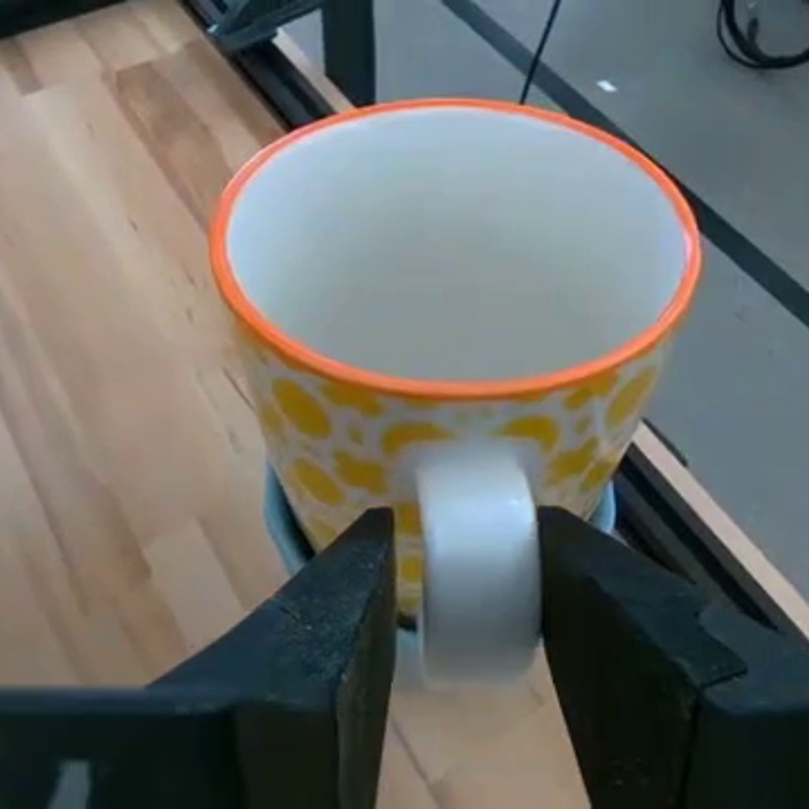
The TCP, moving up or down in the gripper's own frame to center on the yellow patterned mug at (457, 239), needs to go 3.4 centimeters up.
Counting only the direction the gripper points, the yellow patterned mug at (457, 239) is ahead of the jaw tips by 5.8 centimeters.
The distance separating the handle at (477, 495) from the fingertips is 1.0 centimeters.
